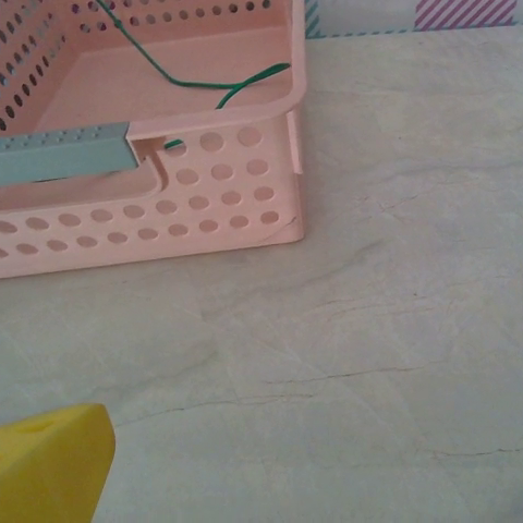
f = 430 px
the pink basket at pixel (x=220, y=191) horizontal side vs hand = Left
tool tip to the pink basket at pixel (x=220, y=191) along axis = 110 millimeters
